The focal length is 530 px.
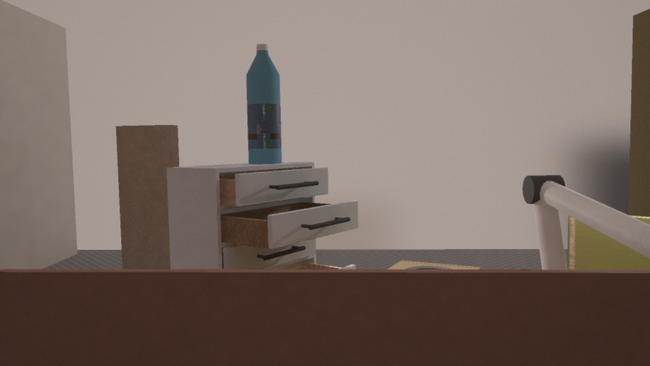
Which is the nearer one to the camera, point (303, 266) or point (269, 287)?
point (269, 287)

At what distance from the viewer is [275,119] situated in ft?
4.469

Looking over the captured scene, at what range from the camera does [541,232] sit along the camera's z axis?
1030 millimetres

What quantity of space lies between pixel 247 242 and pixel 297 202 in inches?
12.27

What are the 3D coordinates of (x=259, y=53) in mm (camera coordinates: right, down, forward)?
(-170, -336, 1365)

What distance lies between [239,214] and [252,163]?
0.179 meters

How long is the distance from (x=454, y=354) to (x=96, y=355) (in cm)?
58.0

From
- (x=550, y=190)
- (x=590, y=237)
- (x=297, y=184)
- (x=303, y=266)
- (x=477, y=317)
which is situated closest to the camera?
(x=477, y=317)

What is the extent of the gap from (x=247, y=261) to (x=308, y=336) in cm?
41.7

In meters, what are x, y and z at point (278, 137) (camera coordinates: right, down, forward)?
(-0.121, -0.119, 1.376)

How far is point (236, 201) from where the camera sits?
113.5cm

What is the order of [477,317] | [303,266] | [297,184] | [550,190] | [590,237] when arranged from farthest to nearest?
[590,237]
[303,266]
[297,184]
[550,190]
[477,317]

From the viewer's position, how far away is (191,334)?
849 millimetres

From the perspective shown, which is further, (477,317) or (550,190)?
(550,190)

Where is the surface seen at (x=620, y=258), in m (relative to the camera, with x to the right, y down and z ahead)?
(1.285, 0.326, 2.286)

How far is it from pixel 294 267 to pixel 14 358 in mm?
704

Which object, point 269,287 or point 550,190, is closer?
point 269,287

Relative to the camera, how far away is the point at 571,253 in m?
2.423

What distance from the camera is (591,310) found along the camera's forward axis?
31.29 inches

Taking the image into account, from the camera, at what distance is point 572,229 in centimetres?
241.4

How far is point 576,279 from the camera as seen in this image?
79.3 centimetres

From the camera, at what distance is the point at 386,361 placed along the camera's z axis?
826mm

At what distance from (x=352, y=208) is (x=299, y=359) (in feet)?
1.748
